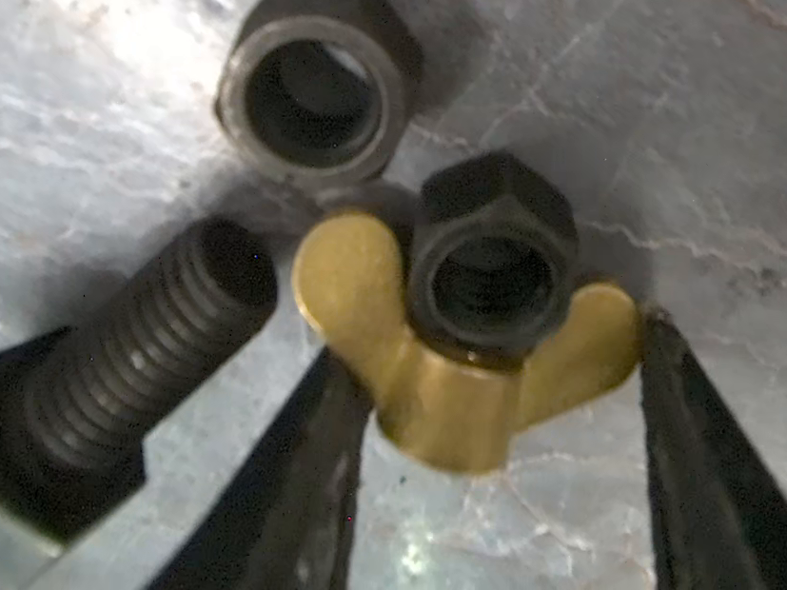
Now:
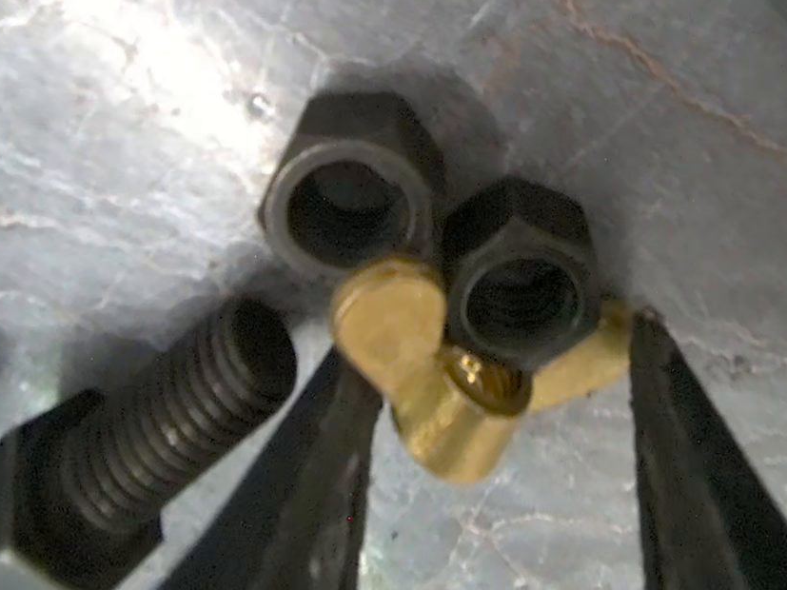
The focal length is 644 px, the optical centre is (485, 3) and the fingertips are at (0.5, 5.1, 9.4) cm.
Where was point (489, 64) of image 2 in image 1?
out of view
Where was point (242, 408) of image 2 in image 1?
[213, 327]
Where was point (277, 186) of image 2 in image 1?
[232, 72]
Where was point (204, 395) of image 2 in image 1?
[170, 314]
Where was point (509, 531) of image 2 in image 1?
[526, 473]
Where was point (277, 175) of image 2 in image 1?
[232, 62]
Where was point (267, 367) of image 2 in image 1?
[240, 286]
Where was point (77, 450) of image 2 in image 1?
[39, 378]
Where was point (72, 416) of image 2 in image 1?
[38, 347]
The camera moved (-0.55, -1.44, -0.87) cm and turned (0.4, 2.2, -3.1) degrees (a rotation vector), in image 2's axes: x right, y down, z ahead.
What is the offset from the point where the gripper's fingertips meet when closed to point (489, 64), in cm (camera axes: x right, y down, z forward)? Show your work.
In image 1: out of view, so can't triangulate
Depth by eye ≈ 8.7 cm
Right of the camera = (x − centre x) × depth / focal length = (489 − 485) × 8.7 / 644 = 0.1 cm
Down from the camera = (y − centre y) × depth / focal length = (64 − 3) × 8.7 / 644 = 0.8 cm
Offset = (right, down, depth) − fingertips = (0.1, 0.8, 8.7) − (0.5, 5.1, 9.4) = (-0.4, -4.3, -0.7) cm
Between the fingers? no
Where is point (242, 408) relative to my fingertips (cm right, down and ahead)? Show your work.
In image 1: (213, 327)
Lens distortion: small, but non-square pixels can throw off triangulation
Depth by eye ≈ 8.4 cm
Right of the camera ≈ -3.2 cm
Down from the camera ≈ 4.9 cm
Offset = (right, down, depth) − fingertips = (-3.2, 4.9, 8.4) − (0.5, 5.1, 9.4) = (-3.7, -0.2, -1.0) cm
Between the fingers? maybe
